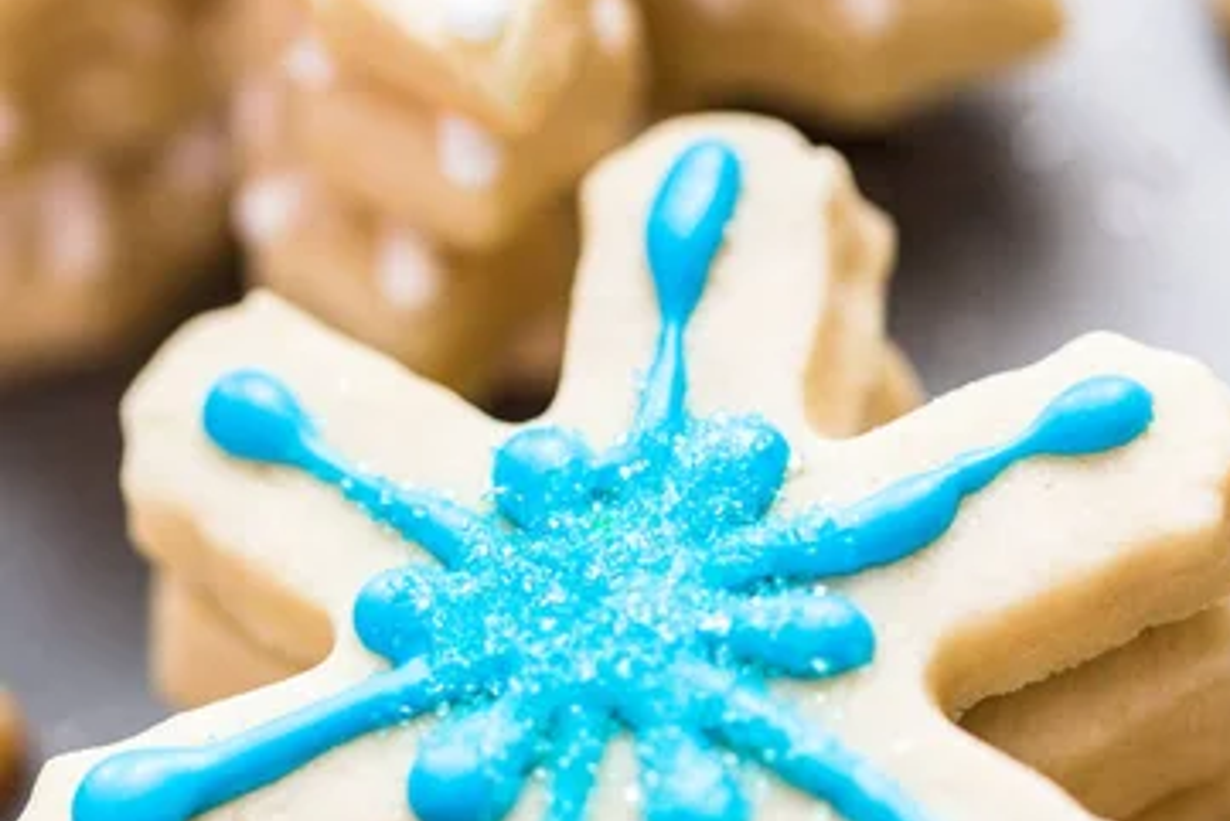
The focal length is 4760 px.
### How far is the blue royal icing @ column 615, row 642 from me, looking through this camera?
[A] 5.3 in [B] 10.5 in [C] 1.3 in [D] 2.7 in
B

